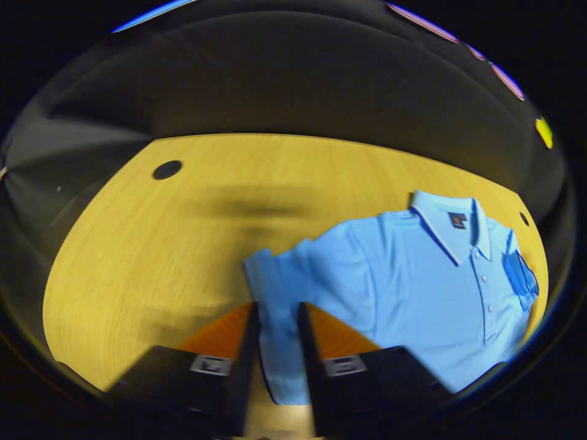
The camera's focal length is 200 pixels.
how far away is the spot at [230, 141] from the camera in this shot
Answer:
Approx. 0.325 meters
Is the spot at [320, 134] more distant from the camera than 0.6 meters? Yes or no?
Answer:
No
how far the spot at [161, 175] from the spot at [331, 87]
Answer:
Approx. 0.303 meters
What depth does the camera see the spot at [331, 87] at?
Answer:
Approx. 0.215 meters
Who's farther from the camera here, the spot at [400, 321] or the spot at [143, 190]?
Answer:
The spot at [143, 190]
